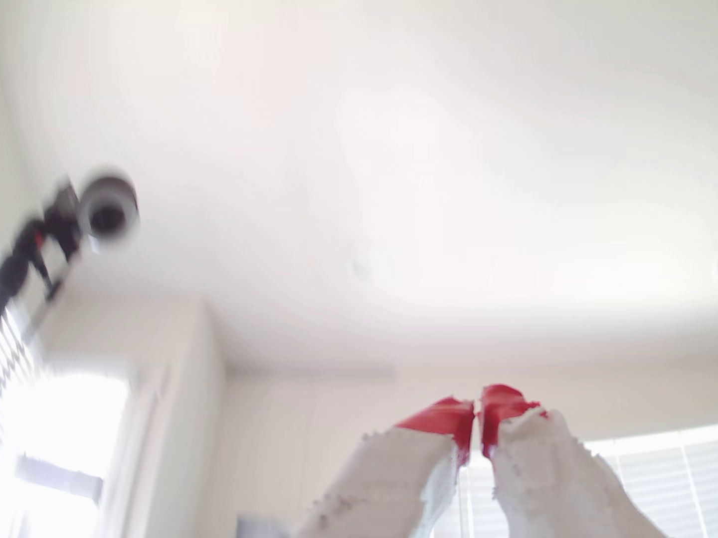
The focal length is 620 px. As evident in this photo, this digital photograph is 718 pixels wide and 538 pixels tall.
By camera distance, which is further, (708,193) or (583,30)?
(708,193)

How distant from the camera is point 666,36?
73.1 cm

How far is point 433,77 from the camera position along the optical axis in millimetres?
831

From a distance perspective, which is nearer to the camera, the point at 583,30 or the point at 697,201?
the point at 583,30

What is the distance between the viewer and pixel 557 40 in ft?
2.521

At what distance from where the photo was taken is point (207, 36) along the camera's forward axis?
2.673ft

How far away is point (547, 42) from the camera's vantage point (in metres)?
0.774

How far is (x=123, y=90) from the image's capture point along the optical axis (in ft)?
2.868

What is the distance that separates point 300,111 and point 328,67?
3.33 inches

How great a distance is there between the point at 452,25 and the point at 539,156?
0.811ft

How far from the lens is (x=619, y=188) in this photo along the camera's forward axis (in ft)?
2.963

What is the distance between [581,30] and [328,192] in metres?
0.464

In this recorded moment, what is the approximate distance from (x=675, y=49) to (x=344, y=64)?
48.6cm

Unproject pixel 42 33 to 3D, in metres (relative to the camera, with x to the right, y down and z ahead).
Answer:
(-0.554, -0.398, 0.803)

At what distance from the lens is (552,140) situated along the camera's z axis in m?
0.868

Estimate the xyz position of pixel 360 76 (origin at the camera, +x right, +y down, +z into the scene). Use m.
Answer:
(-0.003, -0.275, 0.842)

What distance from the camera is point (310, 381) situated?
121.4cm

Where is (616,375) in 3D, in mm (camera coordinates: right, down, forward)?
(514, 217, 1141)

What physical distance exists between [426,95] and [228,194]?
0.359 metres
